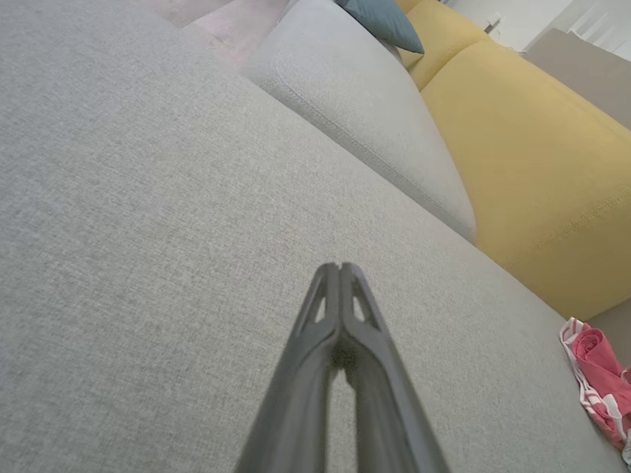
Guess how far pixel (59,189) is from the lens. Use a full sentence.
Pixel (59,189) has a depth from the camera of 18.2 cm.

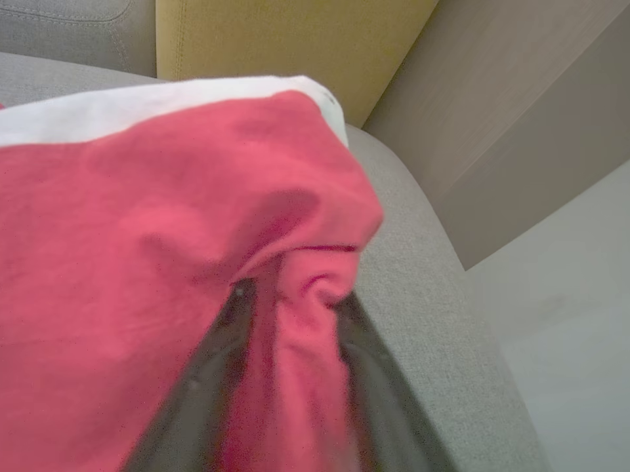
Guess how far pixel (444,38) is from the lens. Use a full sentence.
Pixel (444,38) has a depth from the camera of 41.8 cm.

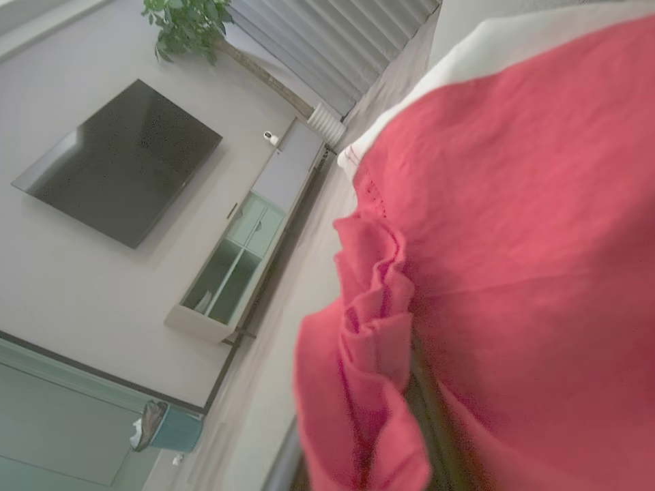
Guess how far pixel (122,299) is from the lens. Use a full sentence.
Pixel (122,299) has a depth from the camera of 220.9 cm.

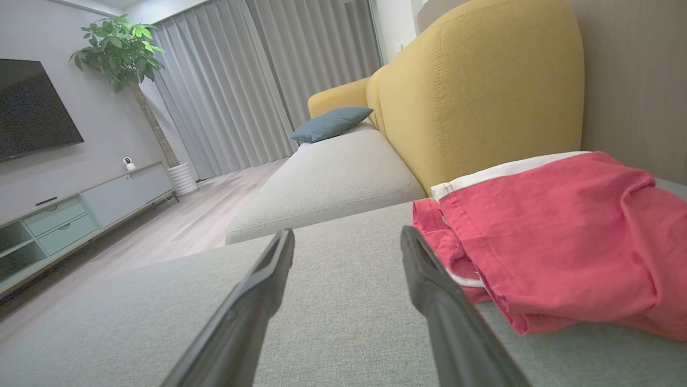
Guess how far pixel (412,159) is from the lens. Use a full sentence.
Pixel (412,159) has a depth from the camera of 78.3 cm.

